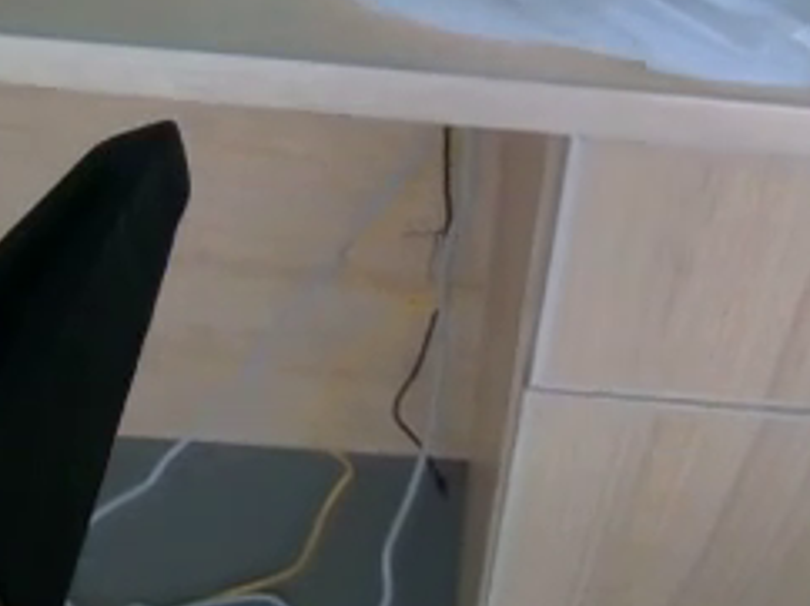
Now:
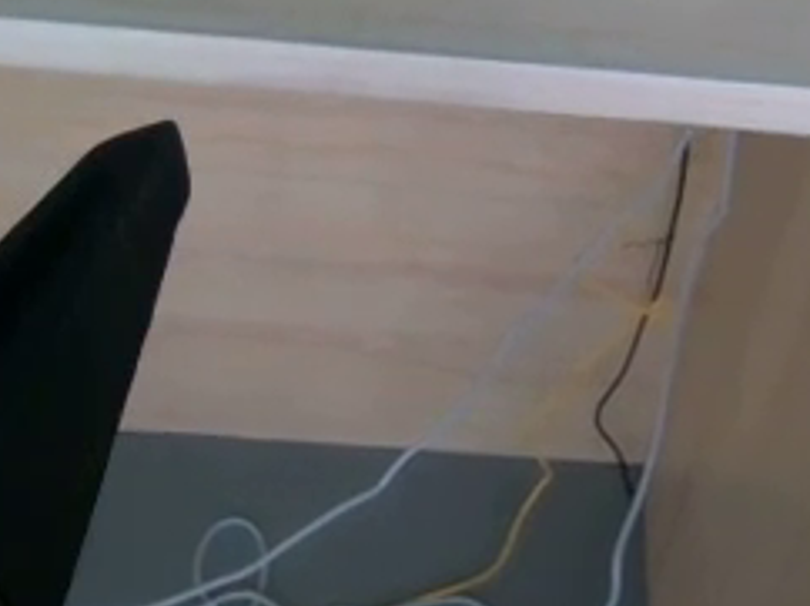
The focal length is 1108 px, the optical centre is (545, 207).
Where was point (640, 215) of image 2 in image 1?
[410, 204]
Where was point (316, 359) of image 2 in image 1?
hidden
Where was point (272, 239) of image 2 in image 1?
hidden
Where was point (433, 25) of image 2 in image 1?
out of view
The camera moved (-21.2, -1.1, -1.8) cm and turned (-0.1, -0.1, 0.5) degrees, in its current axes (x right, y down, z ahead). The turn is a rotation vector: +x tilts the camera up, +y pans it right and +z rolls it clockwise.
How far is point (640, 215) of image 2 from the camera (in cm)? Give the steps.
Match in image 1: (410, 204)
Lens distortion: small
Without the rotation = (410, 204) rotated by (0.1, 0.1, -0.5) degrees = (412, 203)
Disparity in x = 412 - 640 = -228 px
Pixels from centre = 412 - 545 = -133 px
Depth = (focal length * move right - pixels from centre * move ahead) / disparity = (1108 * (-21.2) - (-133) * (-1.8)) / (-228) = (-23489.6 - 239.4) / (-228) = -23729 / (-228) = 104.1 cm
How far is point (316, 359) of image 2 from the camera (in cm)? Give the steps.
Match in image 1: hidden, so can't triangulate
Depth by eye: about 120.0 cm
